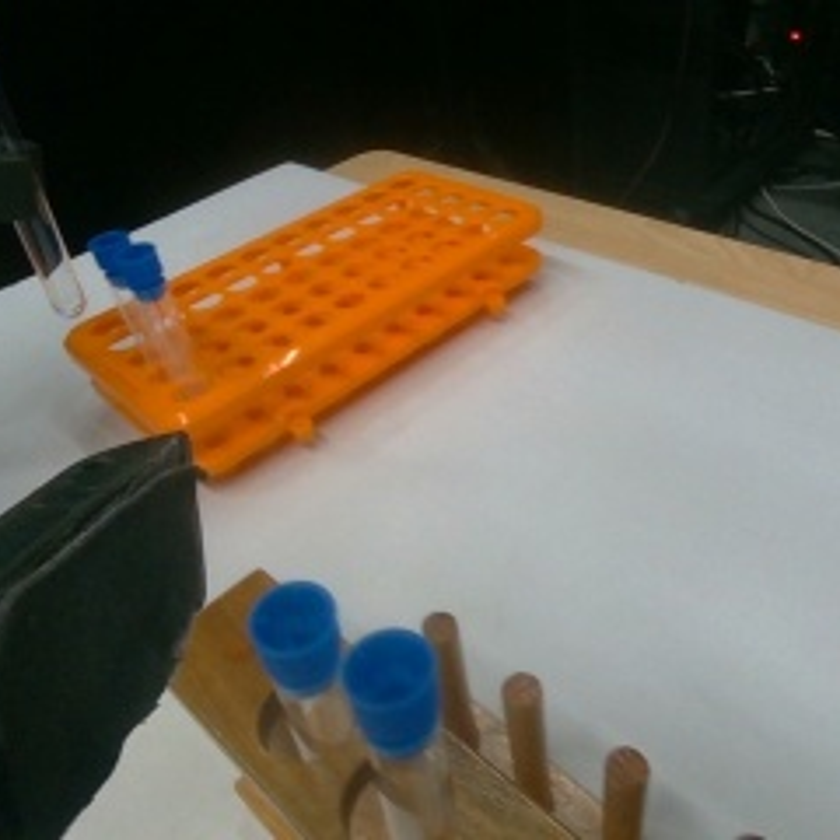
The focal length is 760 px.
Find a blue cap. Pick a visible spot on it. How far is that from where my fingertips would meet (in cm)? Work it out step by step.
Where the fingertips would meet: at (552, 463), depth ≈ 11.2 cm
Blue cap: at (393, 663), depth ≈ 13.3 cm
Forward = object depth - fingertip depth = 13.3 - 11.2 = 2.1 cm
Right of the fingertips ≈ -2.6 cm
Down from the fingertips ≈ 3.6 cm
Total distance = sqrt(forward^2 + right^2 + down^2) = sqrt(2.1^2 + (-2.6)^2 + 3.6^2) = 4.9 cm
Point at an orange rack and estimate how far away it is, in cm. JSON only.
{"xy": [330, 299], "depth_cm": 38.3}
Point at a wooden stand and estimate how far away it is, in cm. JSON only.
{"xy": [309, 803], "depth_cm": 15.2}
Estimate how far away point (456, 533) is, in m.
0.32
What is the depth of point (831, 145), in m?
2.01
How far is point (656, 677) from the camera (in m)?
0.26
